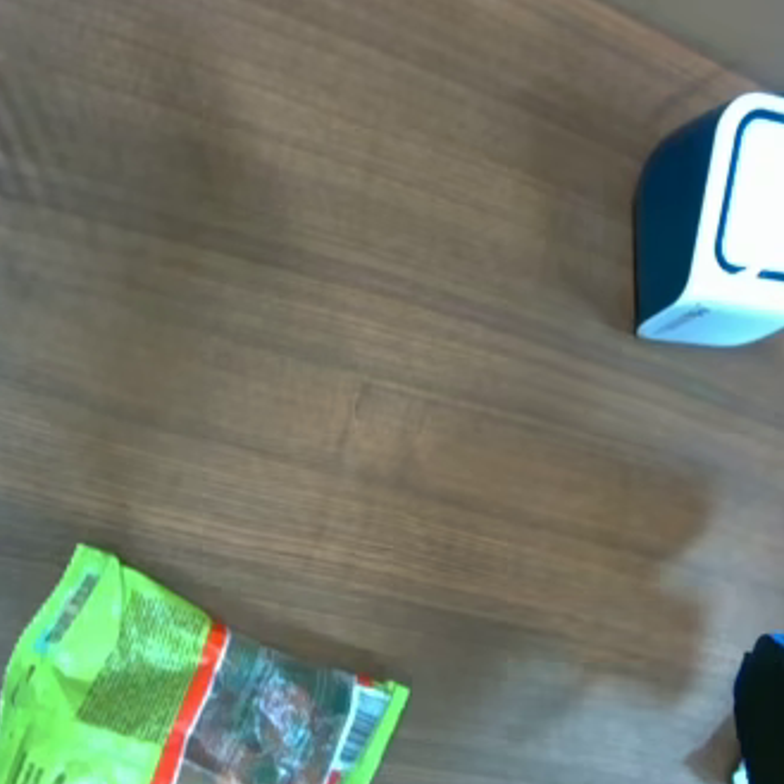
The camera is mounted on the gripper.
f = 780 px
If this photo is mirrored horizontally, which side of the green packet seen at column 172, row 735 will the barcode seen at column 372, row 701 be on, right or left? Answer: left
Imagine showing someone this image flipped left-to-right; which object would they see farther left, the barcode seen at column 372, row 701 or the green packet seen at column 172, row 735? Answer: the barcode
